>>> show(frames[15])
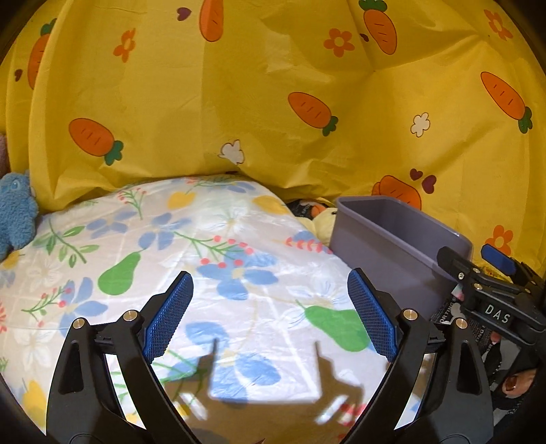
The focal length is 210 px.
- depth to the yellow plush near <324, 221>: 46.5 cm
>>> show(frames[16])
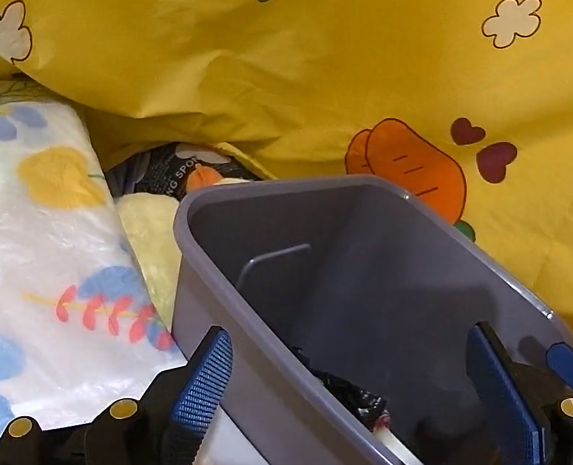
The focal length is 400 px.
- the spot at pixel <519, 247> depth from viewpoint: 37.0 cm
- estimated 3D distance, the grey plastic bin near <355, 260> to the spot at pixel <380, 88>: 20.8 cm
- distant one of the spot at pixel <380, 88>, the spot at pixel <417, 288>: The spot at pixel <380, 88>
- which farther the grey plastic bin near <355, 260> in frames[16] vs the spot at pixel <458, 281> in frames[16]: The grey plastic bin near <355, 260> in frames[16]
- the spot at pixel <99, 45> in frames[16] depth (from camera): 32.4 cm
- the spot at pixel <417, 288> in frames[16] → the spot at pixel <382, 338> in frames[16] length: 6.6 cm
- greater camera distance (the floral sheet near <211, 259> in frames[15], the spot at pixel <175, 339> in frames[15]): The floral sheet near <211, 259> in frames[15]
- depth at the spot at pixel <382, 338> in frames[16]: 37.0 cm
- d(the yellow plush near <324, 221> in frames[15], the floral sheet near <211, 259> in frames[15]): 28.2 cm
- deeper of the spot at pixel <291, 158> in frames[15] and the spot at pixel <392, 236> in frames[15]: The spot at pixel <291, 158> in frames[15]
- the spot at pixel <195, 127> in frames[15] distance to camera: 35.6 cm
